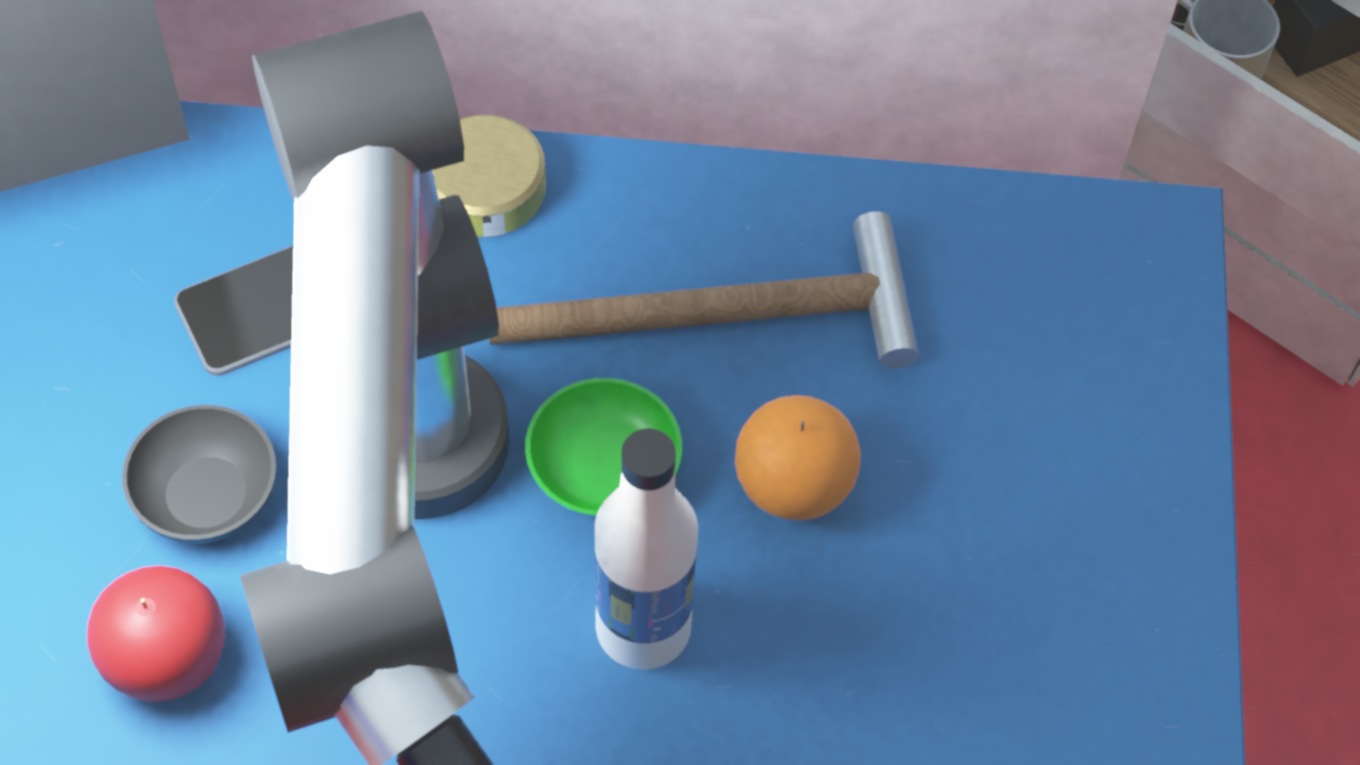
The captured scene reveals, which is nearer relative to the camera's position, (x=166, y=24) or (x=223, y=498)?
(x=223, y=498)

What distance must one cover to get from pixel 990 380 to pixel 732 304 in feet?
0.593

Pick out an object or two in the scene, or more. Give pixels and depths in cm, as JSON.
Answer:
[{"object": "bottle", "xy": [645, 557], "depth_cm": 133.0}]

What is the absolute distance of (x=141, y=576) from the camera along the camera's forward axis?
1.405 metres

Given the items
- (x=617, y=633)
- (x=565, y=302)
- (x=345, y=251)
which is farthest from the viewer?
(x=565, y=302)

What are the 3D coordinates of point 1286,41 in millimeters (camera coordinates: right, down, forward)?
(605, -341, 2325)

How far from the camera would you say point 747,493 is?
4.884 feet

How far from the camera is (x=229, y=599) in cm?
147.5

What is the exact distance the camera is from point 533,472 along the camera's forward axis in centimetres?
149.9

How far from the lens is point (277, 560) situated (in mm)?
1490

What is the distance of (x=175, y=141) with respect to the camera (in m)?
1.558

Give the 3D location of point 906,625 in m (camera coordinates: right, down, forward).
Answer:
(0.144, 0.154, 1.478)

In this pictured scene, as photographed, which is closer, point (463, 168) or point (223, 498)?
point (223, 498)

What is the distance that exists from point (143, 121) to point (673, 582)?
483mm

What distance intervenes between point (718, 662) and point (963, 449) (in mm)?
224

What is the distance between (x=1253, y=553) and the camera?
8.267 ft

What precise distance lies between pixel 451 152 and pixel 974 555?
45.5 centimetres

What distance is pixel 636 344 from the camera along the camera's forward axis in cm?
157.7
